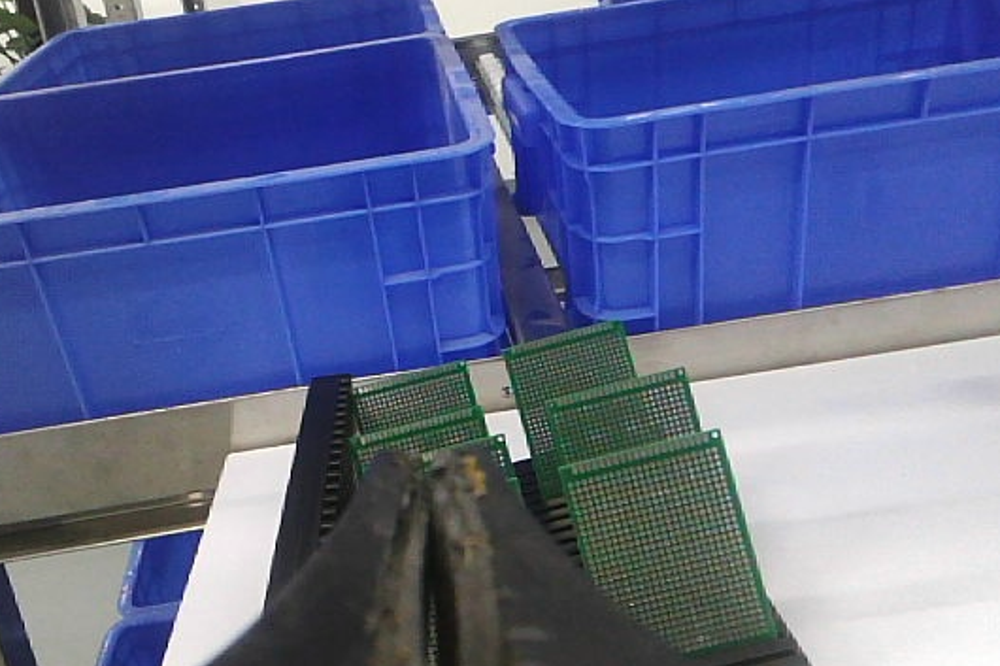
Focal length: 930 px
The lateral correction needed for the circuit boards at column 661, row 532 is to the right.
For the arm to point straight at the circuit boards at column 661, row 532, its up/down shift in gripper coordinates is 12.2 centimeters down.
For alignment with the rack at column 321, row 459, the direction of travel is left.
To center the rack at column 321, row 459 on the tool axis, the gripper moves 4.1 centimeters left and 13.2 centimeters down.
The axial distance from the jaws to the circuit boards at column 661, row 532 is 18.7 centimeters.
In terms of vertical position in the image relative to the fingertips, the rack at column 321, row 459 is further up.
